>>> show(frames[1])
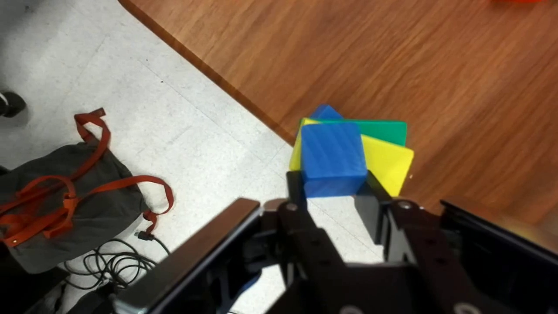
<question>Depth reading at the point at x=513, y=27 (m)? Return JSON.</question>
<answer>{"estimate_m": 0.202}</answer>
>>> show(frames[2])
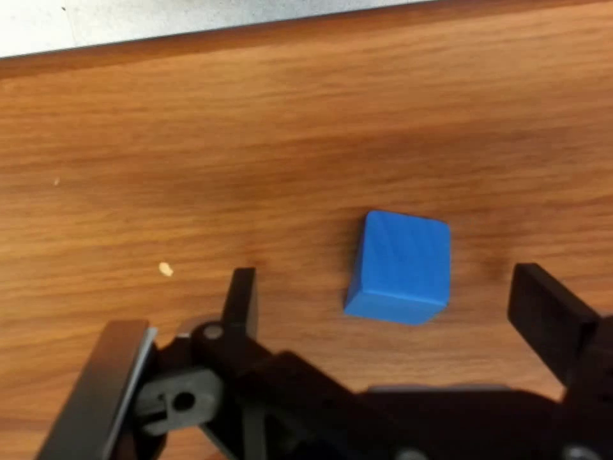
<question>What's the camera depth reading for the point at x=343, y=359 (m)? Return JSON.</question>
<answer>{"estimate_m": 0.180}</answer>
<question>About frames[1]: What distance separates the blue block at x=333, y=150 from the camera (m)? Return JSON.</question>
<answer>{"estimate_m": 0.162}</answer>
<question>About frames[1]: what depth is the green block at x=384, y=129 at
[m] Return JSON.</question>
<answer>{"estimate_m": 0.173}</answer>
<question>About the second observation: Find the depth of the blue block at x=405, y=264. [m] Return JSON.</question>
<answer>{"estimate_m": 0.156}</answer>
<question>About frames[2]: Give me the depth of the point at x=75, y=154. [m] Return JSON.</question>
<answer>{"estimate_m": 0.162}</answer>
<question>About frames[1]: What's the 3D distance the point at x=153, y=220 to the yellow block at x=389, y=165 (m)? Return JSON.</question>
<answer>{"estimate_m": 0.929}</answer>
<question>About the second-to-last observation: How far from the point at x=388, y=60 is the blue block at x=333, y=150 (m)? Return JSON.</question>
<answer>{"estimate_m": 0.087}</answer>
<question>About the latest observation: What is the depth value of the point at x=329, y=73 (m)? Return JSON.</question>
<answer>{"estimate_m": 0.153}</answer>
